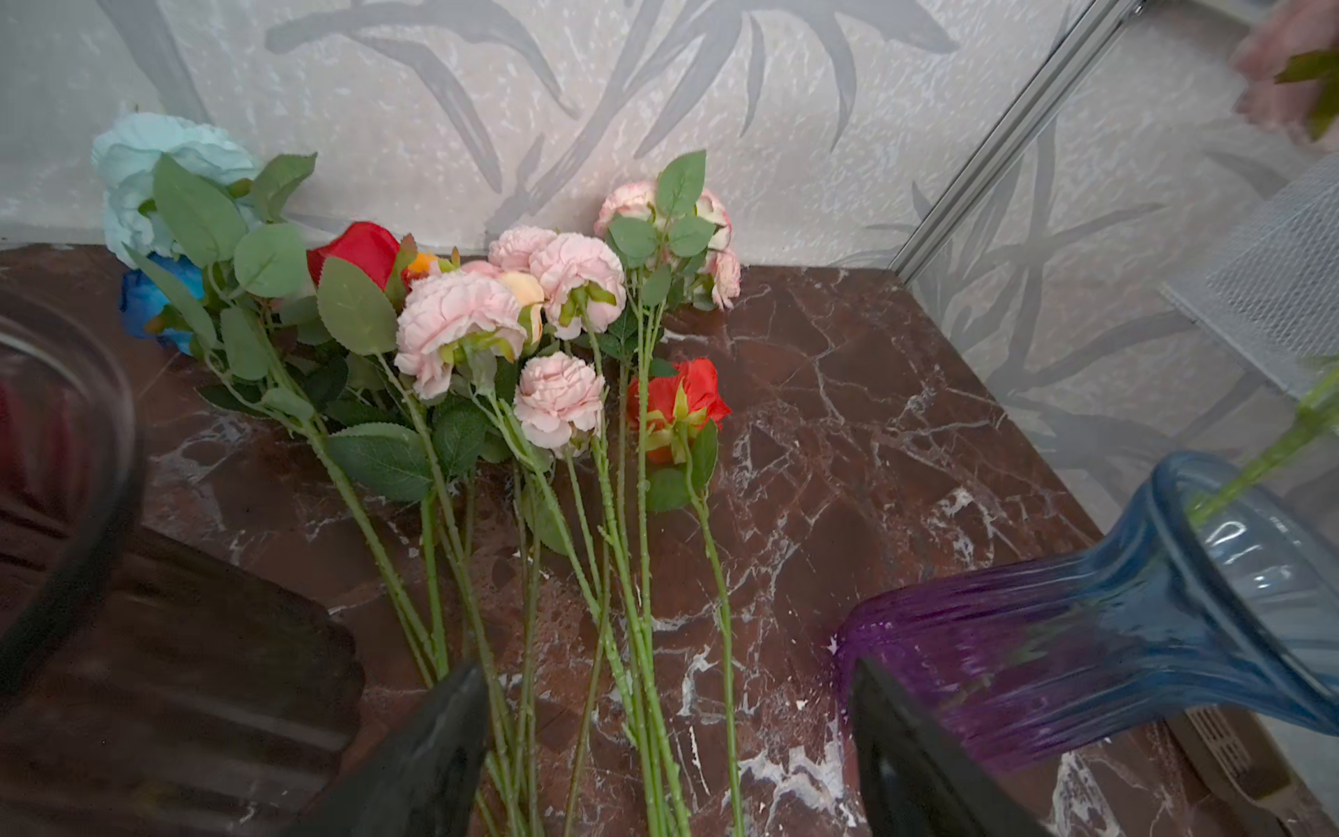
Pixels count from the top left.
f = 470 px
After a left-right flip of the picture, where would the pink flower @ (560, 390) sit relative to the dark vase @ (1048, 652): left or right?
Answer:
right
The arm sets a ruler down so it separates the dark vase from the pink flower @ (560, 390). Which side of the ruler is the pink flower @ (560, 390) on in the image, left or right?
Answer:
left
If the photo were rotated 90 degrees clockwise, which would be further left: the dark vase or the pink flower @ (560, 390)?
Answer:
the dark vase
If a scanner read this picture from top to bottom, which of the pink flower @ (560, 390) or the dark vase would get scanned first?
Answer:
the pink flower
